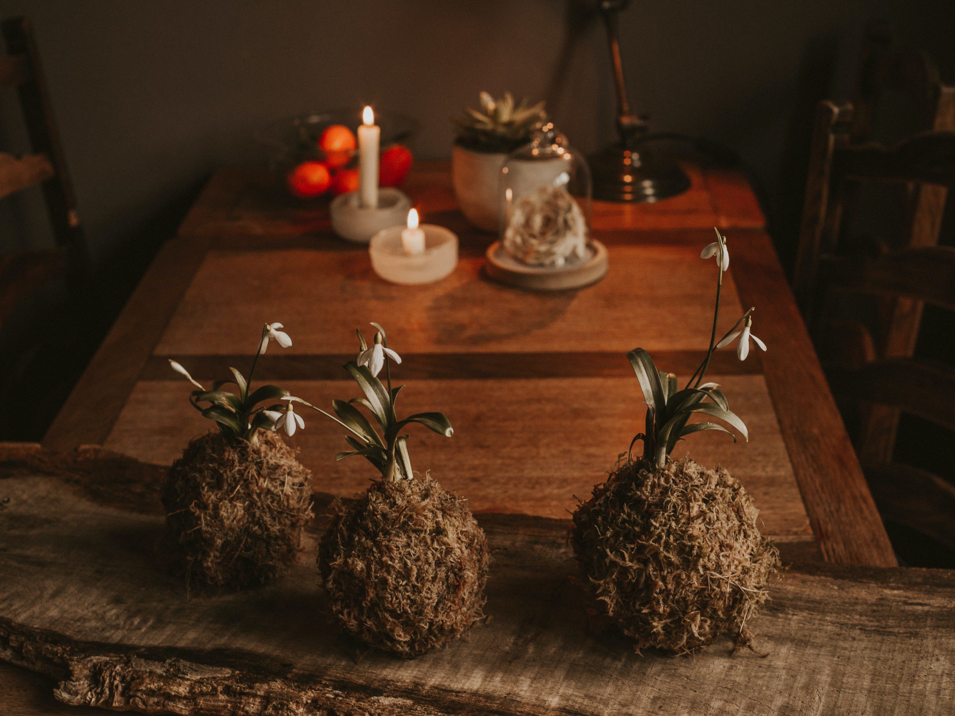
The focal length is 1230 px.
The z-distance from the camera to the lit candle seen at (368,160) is 1.30 m.
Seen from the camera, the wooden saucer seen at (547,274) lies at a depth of 1.24 m.
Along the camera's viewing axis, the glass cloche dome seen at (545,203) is 1.24 m out.
